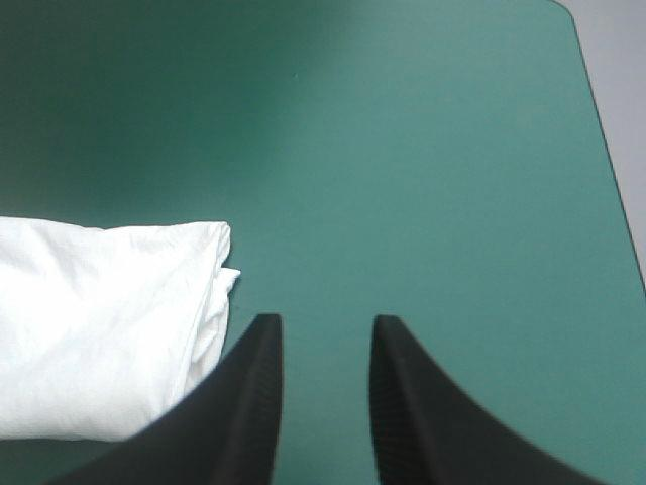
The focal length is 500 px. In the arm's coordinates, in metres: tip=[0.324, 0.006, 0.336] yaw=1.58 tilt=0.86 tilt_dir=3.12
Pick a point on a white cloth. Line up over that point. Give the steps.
White cloth: at (115, 313)
Going straight down, the gripper lands at: (307, 442)
Gap right in the image ≈ -0.144 m
Gap up in the image ≈ 0.082 m
Image right, in the arm's axes = (cos(yaw), sin(yaw)) = (cos(1.58), sin(1.58)) = (-0.009, 1.000)
Image up, in the arm's axes = (-sin(yaw), cos(yaw)) = (-1.000, -0.009)
Move = gap right * image right + gap up * image up = -0.144 * (-0.009, 1.000) + 0.082 * (-1.000, -0.009) = (-0.081, -0.145) m
New position = tip + move = (0.324, 0.006) + (-0.081, -0.145) = (0.243, -0.139) m
Distance to move = sqrt((-0.081)^2 + (-0.145)^2) = 0.166 m
Lined up already (within 0.02 m)? 0.166 >= 0.02, so no
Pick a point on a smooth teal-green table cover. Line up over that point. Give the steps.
Smooth teal-green table cover: at (400, 157)
Going straight down, the gripper lands at: (307, 442)
Gap right in the image ≈ 0.078 m
Gap up in the image ≈ 0.241 m
Image right, in the arm's axes = (cos(yaw), sin(yaw)) = (cos(1.58), sin(1.58)) = (-0.009, 1.000)
Image up, in the arm's axes = (-sin(yaw), cos(yaw)) = (-1.000, -0.009)
Move = gap right * image right + gap up * image up = 0.078 * (-0.009, 1.000) + 0.241 * (-1.000, -0.009) = (-0.242, 0.076) m
New position = tip + move = (0.324, 0.006) + (-0.242, 0.076) = (0.082, 0.082) m
Distance to move = sqrt((-0.242)^2 + 0.076^2) = 0.254 m
Lined up already (within 0.02 m)? 0.254 >= 0.02, so no
